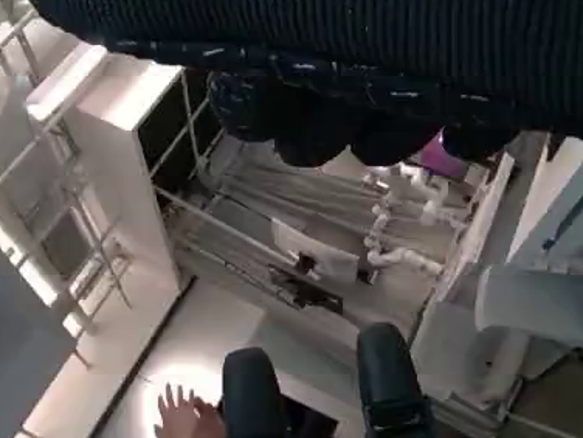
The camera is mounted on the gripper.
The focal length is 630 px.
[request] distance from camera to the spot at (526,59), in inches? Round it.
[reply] 3 inches
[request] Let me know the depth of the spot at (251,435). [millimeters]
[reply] 141 millimeters
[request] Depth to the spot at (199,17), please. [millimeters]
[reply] 81 millimeters
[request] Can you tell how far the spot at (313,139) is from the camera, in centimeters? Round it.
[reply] 13 centimeters
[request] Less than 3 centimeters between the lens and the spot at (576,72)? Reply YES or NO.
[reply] NO
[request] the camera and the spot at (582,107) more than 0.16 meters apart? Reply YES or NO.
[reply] NO
